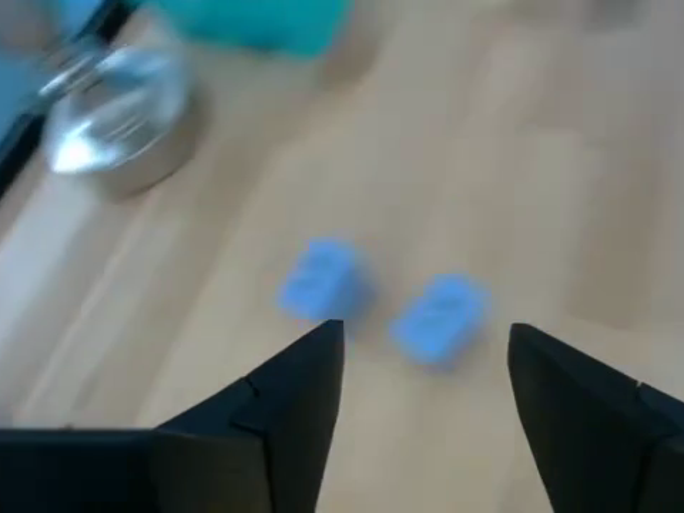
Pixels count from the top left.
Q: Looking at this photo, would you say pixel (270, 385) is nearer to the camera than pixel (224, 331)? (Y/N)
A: Y
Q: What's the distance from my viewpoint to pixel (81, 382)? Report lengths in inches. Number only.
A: 13.5
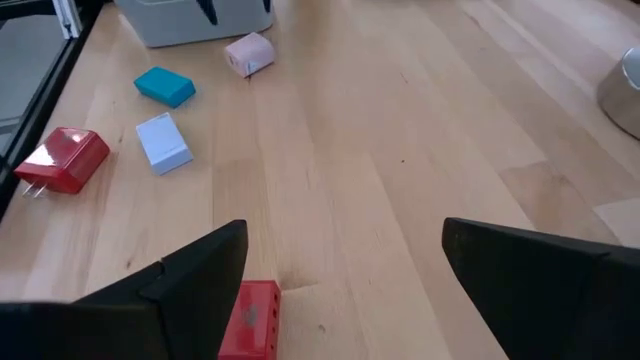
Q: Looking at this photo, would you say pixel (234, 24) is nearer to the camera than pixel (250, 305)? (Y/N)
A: N
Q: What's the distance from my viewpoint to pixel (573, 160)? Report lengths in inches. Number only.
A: 10.5
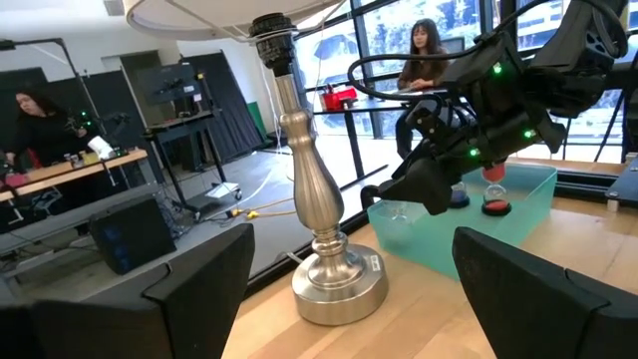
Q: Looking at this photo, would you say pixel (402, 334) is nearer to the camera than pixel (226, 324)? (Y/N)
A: N
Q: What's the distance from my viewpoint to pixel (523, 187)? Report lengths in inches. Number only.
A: 21.3
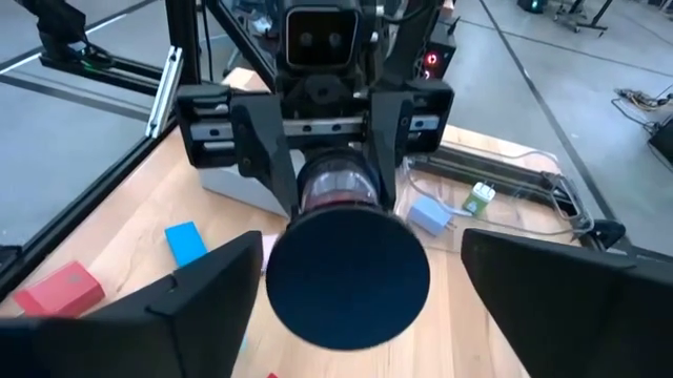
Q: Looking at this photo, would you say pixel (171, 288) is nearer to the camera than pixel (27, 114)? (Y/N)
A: Y
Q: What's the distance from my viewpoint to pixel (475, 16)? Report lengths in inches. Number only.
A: 191.6
